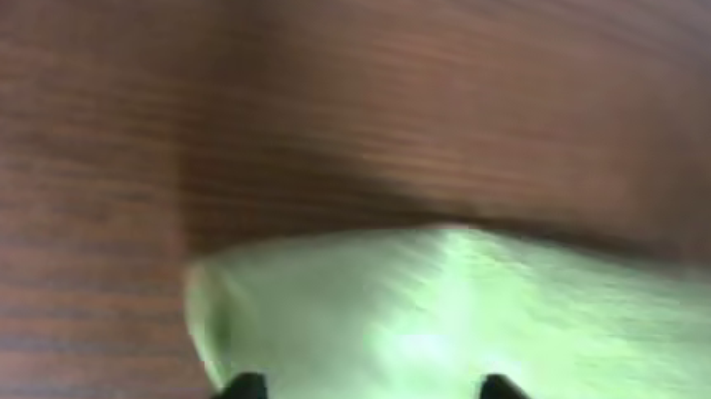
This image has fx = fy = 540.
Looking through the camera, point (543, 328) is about 253 mm away.
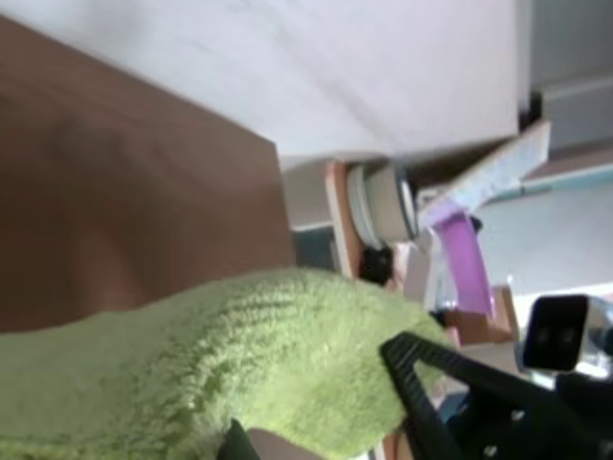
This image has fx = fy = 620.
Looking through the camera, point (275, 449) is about 769 mm away.
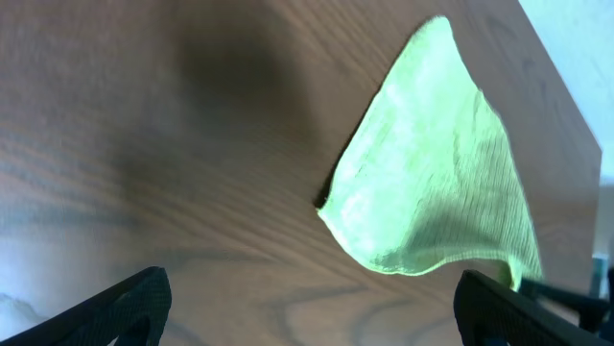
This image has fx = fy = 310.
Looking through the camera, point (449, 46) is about 395 mm away.
